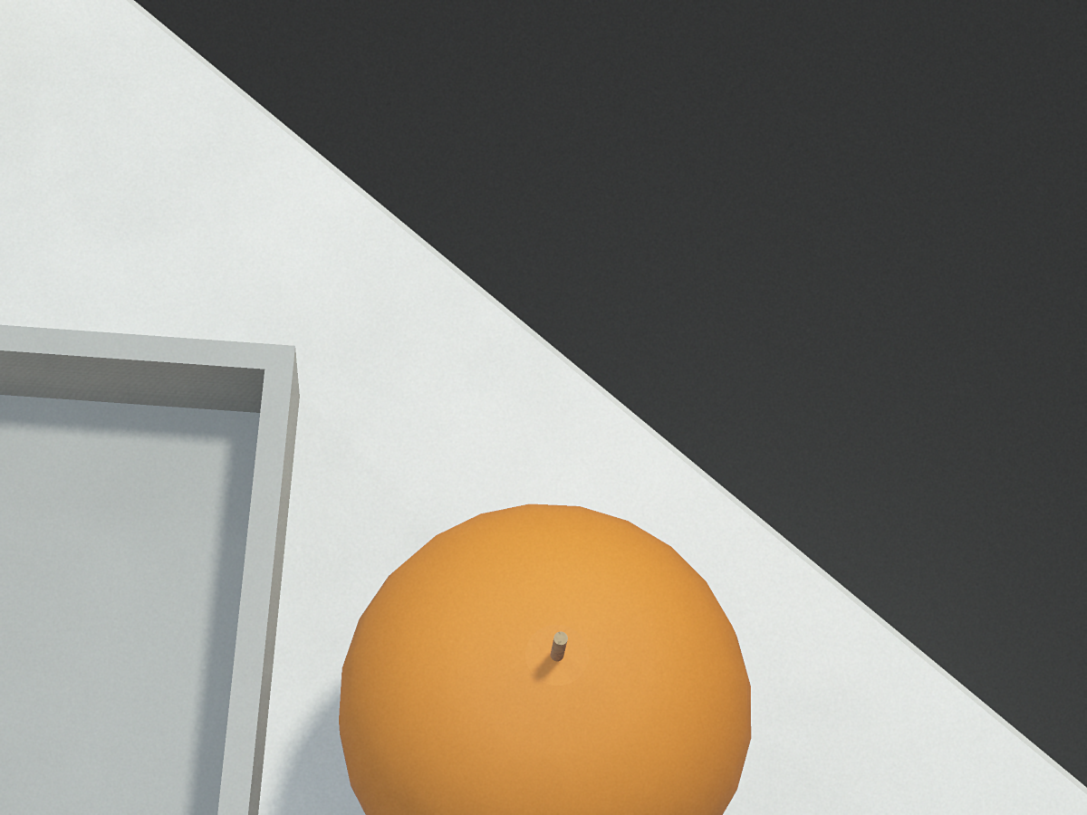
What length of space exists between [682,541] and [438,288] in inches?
3.19

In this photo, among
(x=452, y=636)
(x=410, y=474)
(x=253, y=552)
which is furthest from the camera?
(x=410, y=474)

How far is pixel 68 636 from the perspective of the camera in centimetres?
50.7

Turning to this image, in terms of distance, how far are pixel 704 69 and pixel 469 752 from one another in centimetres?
118.1

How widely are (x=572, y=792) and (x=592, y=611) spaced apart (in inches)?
1.31

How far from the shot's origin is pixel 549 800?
0.434 meters

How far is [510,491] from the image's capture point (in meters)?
0.529

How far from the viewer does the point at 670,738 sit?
1.442ft

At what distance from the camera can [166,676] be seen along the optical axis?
0.505 metres

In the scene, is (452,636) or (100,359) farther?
(100,359)

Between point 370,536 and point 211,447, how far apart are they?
4.0 centimetres

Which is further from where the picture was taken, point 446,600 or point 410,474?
point 410,474

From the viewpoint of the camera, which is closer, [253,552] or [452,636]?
[452,636]

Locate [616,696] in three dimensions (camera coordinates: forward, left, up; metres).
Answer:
(0.437, -0.013, -0.053)

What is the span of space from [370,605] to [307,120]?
110.6cm

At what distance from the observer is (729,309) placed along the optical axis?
150.8 centimetres

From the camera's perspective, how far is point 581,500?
52.9 cm

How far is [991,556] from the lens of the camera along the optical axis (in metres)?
1.454

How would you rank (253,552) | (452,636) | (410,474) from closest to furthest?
(452,636) → (253,552) → (410,474)

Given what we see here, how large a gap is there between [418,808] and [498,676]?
0.030 meters

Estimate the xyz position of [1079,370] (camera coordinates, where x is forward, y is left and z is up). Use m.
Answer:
(1.506, -0.337, 0.023)

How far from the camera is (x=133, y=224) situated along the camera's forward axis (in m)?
0.549

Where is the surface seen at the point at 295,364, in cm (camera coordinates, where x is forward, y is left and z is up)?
(51.5, 5.3, 0.9)
